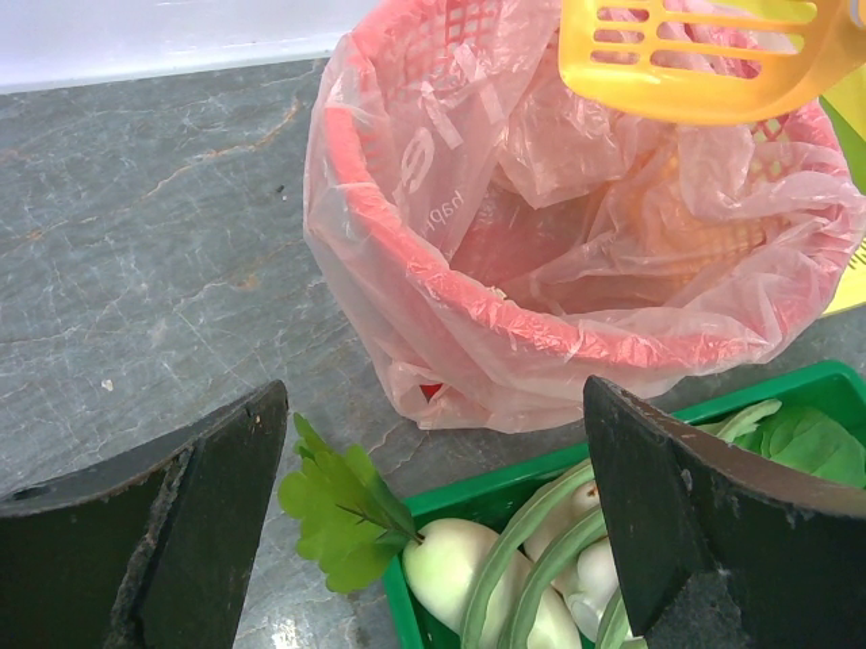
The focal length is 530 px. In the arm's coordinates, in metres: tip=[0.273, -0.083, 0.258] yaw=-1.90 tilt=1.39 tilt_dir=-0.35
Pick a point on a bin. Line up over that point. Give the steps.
Bin: pixel (406, 257)
Where the gripper would land: (409, 511)
Gap right in the picture ≈ -0.008 m
Gap up in the picture ≈ 0.064 m
Picture right, in the arm's axes = (cos(yaw), sin(yaw)) = (cos(-1.90), sin(-1.90)) = (-0.323, -0.946)
Picture up, in the arm's axes = (-sin(yaw), cos(yaw)) = (0.946, -0.323)
Move = gap right × picture right + gap up × picture up = -0.008 × (-0.323, -0.946) + 0.064 × (0.946, -0.323) = (0.063, -0.013) m
Goal = tip + move = (0.273, -0.083) + (0.063, -0.013) = (0.336, -0.096) m
Length of the move = √(0.063² + (-0.013)²) = 0.064 m
Lined up before the move (within 0.02 m)? 0.064 ≥ 0.02, so no
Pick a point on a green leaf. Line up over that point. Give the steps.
Green leaf: pixel (332, 507)
Where the gripper would land: (409, 511)
Gap right in the picture ≈ -0.039 m
Gap up in the picture ≈ -0.007 m
Picture right, in the arm's axes = (cos(yaw), sin(yaw)) = (cos(-1.90), sin(-1.90)) = (-0.323, -0.946)
Picture up, in the arm's axes = (-sin(yaw), cos(yaw)) = (0.946, -0.323)
Move = gap right × picture right + gap up × picture up = -0.039 × (-0.323, -0.946) + (-0.007) × (0.946, -0.323) = (0.006, 0.039) m
Goal = tip + move = (0.273, -0.083) + (0.006, 0.039) = (0.279, -0.044) m
Length of the move = √(0.006² + 0.039²) = 0.039 m
Lined up before the move (within 0.02 m)? 0.039 ≥ 0.02, so no
